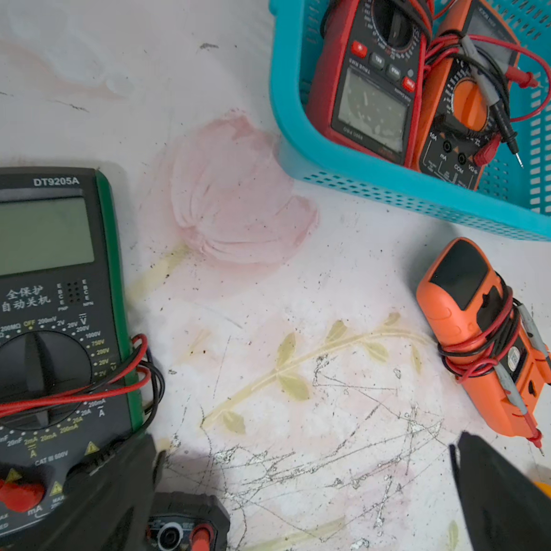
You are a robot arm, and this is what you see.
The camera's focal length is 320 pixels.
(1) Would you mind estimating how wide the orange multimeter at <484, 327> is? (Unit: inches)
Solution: ~3.5 in
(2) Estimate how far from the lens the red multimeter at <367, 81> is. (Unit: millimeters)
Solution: ~222 mm
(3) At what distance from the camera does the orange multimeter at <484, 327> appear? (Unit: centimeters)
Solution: ~26.1 cm
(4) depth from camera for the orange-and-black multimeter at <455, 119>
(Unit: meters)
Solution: ~0.261 m
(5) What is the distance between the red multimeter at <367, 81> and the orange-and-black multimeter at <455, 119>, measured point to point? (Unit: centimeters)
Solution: ~8.9 cm
